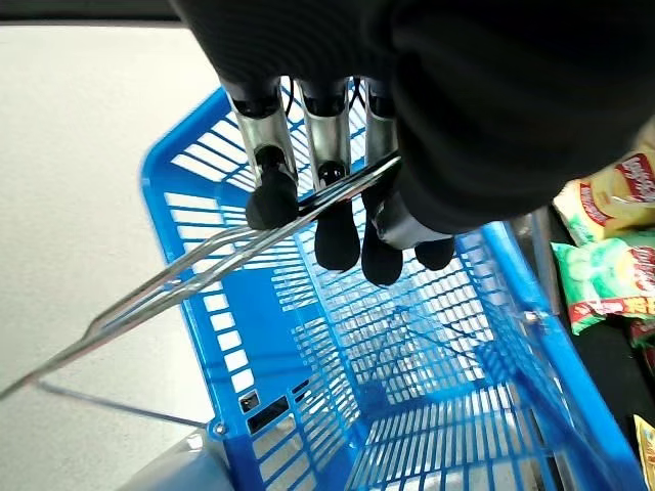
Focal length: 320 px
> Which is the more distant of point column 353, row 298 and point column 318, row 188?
Point column 353, row 298 is further.
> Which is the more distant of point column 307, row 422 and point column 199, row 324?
Point column 307, row 422 is further.
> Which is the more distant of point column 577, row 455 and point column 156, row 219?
Point column 156, row 219 is further.
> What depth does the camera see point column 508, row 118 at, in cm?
Depth: 5.2 cm.
